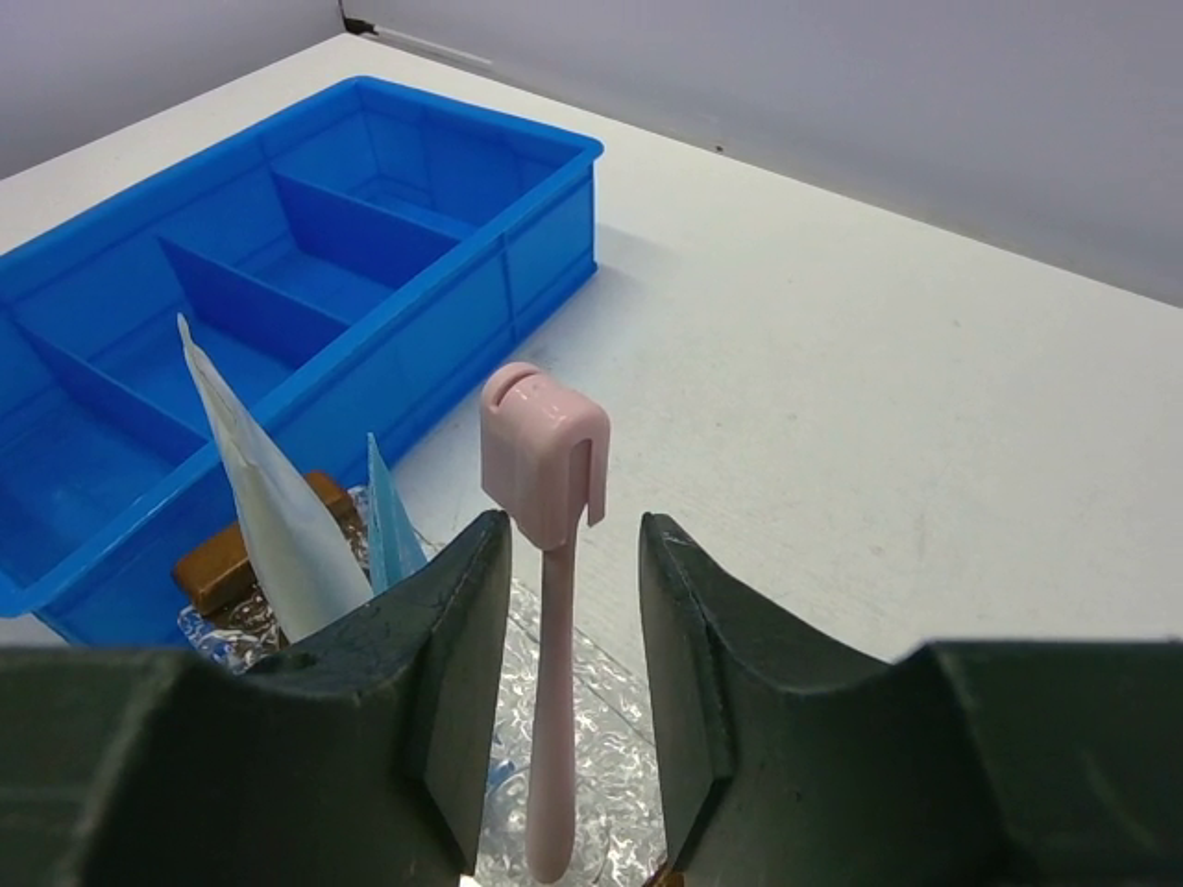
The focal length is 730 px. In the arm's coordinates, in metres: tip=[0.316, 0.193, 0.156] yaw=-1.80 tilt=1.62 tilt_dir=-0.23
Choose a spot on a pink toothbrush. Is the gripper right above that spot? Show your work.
Pink toothbrush: pixel (544, 435)
Going straight down, the gripper lands at: (573, 532)
Offset right in the image ~ -0.004 m
Offset up in the image ~ -0.007 m (measured in the arm's xy plane; from this camera angle, the point appears above the landing spot)
Image right, in the arm's axes = (cos(yaw), sin(yaw)) = (cos(-1.80), sin(-1.80)) = (-0.227, -0.974)
Image up, in the arm's axes = (-sin(yaw), cos(yaw)) = (0.974, -0.227)
Move = offset right * image right + offset up * image up = -0.004 * (-0.227, -0.974) + (-0.007) * (0.974, -0.227) = (-0.006, 0.005) m
New position = tip + move = (0.316, 0.193) + (-0.006, 0.005) = (0.310, 0.198) m
Length of the move = sqrt((-0.006)**2 + 0.005**2) = 0.008 m
Lined up (within 0.02 m)? 0.008 < 0.02, so yes
